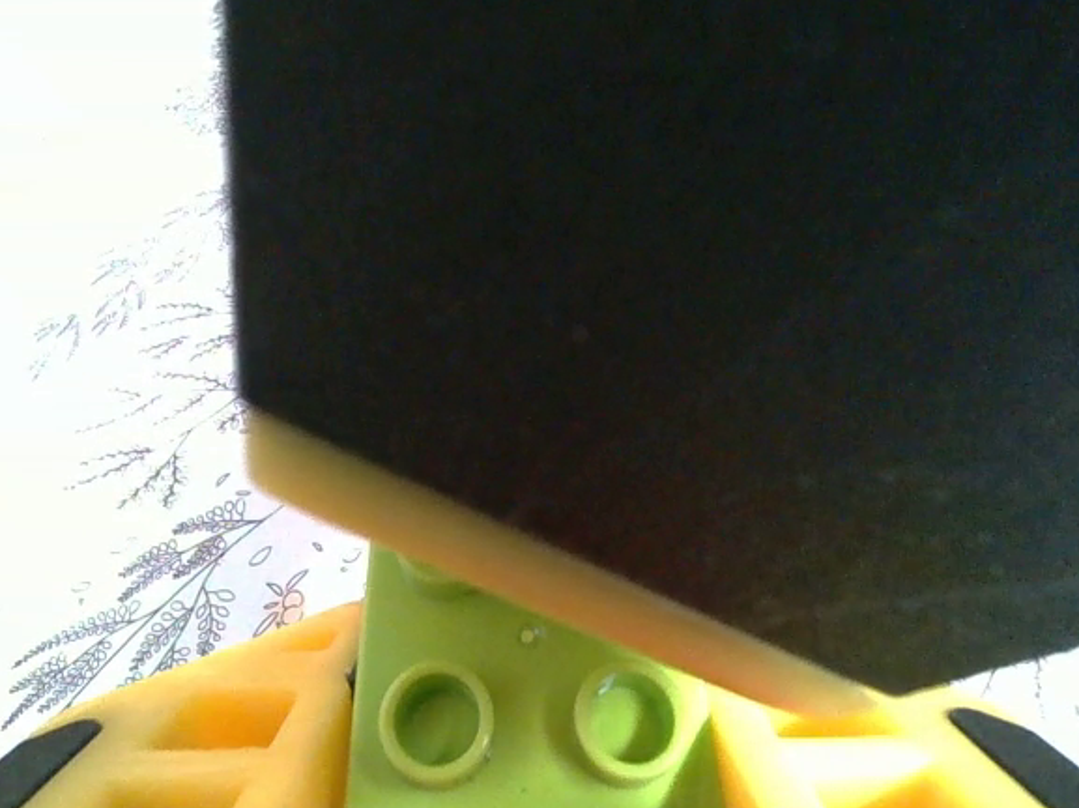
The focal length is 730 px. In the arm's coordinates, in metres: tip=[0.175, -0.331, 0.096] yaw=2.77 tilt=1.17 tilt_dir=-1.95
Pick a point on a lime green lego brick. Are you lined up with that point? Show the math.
Lime green lego brick: pixel (520, 711)
Where the gripper would land if lowered vertically: (518, 783)
Error right in the picture ≈ -0.001 m
Error up in the picture ≈ -0.014 m (measured parallel to the ground, though from here the point appears above the landing spot)
Picture right, in the arm's axes = (cos(yaw), sin(yaw)) = (cos(2.77), sin(2.77)) = (-0.932, 0.363)
Picture up, in the arm's axes = (-sin(yaw), cos(yaw)) = (-0.363, -0.932)
Move = error right * picture right + error up * picture up = -0.001 * (-0.932, 0.363) + (-0.014) * (-0.363, -0.932) = (0.006, 0.013) m
Goal = tip + move = (0.175, -0.331) + (0.006, 0.013) = (0.181, -0.318) m
Distance to move = sqrt(0.006^2 + 0.013^2) = 0.014 m
Lined up (within 0.02 m)? 0.014 < 0.02, so yes
